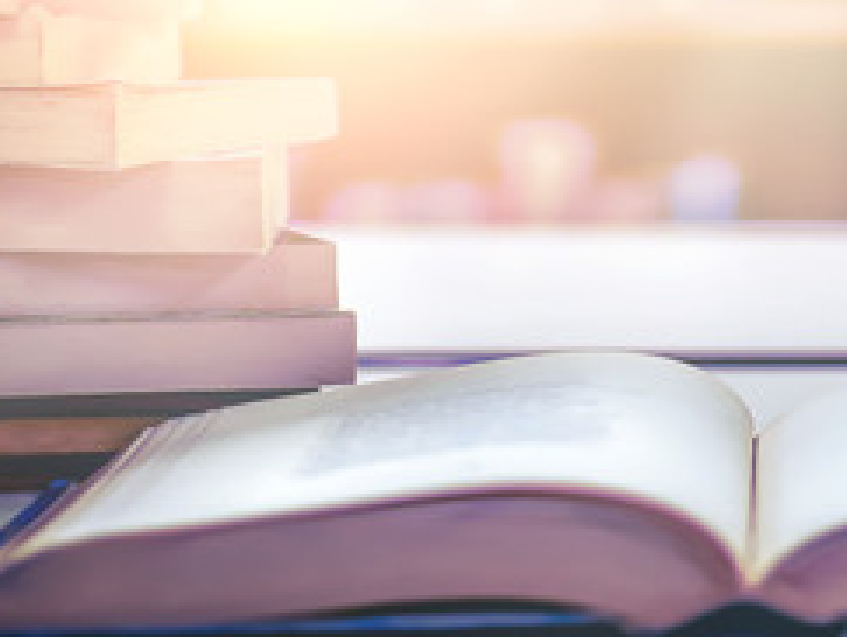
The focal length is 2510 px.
Checking: how far is the open book page at pixel (446, 446) from my camera right now? Round it. Don't use digits. fifty-two centimetres
